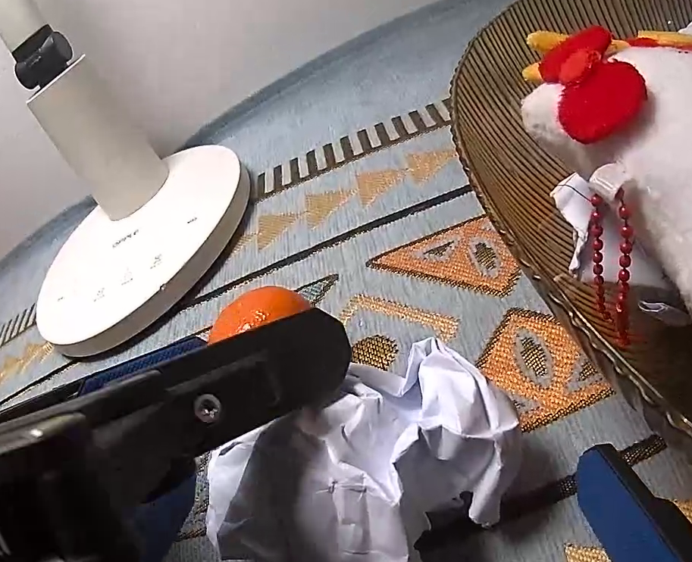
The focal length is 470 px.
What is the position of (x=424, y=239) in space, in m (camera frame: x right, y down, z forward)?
(0.031, -0.017, 0.185)

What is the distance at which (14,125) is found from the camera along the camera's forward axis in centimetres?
28.3

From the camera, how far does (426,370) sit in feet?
0.331

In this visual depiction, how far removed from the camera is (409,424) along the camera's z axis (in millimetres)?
96

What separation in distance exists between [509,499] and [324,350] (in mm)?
65

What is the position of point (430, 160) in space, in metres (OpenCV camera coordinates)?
(0.040, -0.059, 0.221)

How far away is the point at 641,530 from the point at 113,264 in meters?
0.259

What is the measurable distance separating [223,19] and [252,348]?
27.8 centimetres

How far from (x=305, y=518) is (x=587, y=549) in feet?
0.232

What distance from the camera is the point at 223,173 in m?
0.253

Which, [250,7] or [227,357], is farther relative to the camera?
[250,7]

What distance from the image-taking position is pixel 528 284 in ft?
0.499

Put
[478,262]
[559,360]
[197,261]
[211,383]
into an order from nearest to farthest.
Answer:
[211,383] → [559,360] → [478,262] → [197,261]

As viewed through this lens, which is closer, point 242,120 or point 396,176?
point 396,176

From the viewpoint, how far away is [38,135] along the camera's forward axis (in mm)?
295

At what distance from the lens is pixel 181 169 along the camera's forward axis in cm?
28.2

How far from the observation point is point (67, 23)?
0.246 m

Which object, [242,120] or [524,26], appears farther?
[242,120]

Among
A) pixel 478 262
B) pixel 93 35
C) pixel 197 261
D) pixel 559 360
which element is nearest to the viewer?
pixel 559 360

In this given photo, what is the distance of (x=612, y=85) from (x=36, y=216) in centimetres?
41.5

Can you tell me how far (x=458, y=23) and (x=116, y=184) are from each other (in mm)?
247

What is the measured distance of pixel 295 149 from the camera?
277 millimetres

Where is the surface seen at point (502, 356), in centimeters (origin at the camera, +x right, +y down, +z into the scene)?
(4.8, 2.3, 13.8)
